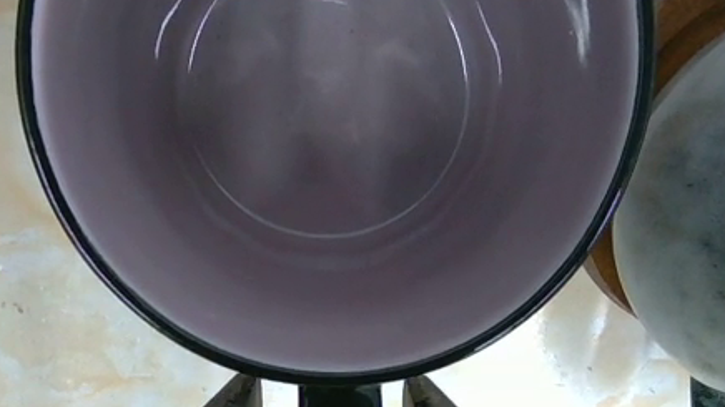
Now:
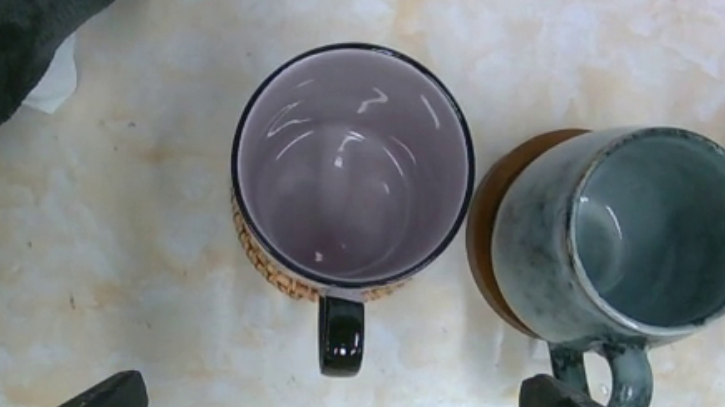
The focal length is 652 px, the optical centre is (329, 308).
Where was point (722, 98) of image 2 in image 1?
out of view
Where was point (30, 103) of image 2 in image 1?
out of view
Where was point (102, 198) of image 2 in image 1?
out of view
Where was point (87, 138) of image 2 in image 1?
out of view
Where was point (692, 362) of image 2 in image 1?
out of view
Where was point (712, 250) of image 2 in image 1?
out of view
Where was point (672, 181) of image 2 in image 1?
out of view
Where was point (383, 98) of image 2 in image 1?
out of view
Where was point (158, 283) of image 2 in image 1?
[27, 232]
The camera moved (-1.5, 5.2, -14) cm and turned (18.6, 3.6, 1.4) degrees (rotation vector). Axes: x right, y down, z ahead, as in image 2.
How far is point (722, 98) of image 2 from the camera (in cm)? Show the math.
Match in image 1: out of view, so can't triangulate
Depth by eye ≈ 34.4 cm
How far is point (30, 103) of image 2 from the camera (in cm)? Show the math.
Match in image 1: out of view, so can't triangulate
Depth by eye ≈ 31.1 cm
